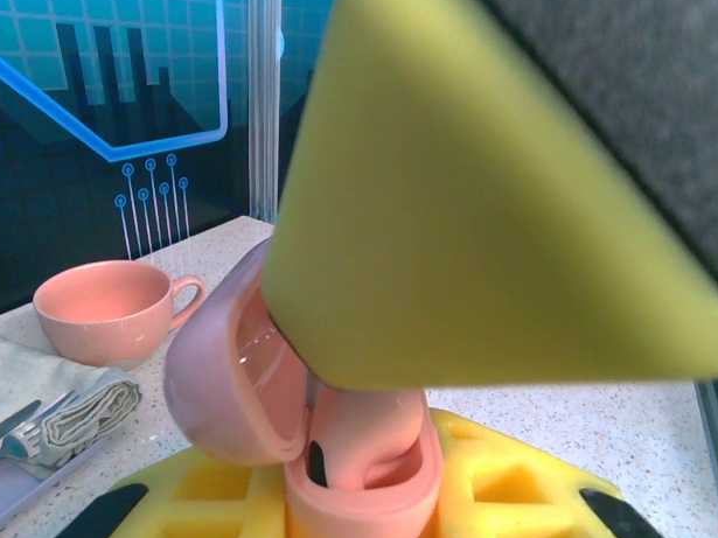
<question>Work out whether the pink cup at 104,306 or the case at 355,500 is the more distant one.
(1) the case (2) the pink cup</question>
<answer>(2)</answer>
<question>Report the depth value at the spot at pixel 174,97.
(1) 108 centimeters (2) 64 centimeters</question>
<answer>(2)</answer>
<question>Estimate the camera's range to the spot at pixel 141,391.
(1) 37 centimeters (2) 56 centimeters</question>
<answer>(1)</answer>
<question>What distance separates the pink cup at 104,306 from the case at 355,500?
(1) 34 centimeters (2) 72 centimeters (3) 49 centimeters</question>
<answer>(3)</answer>
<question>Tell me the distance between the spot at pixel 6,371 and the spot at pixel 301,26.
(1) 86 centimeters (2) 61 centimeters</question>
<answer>(2)</answer>
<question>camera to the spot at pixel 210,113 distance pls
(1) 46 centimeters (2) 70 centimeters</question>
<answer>(2)</answer>
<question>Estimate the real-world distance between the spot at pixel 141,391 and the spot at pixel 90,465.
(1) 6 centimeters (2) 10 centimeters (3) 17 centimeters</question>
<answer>(1)</answer>
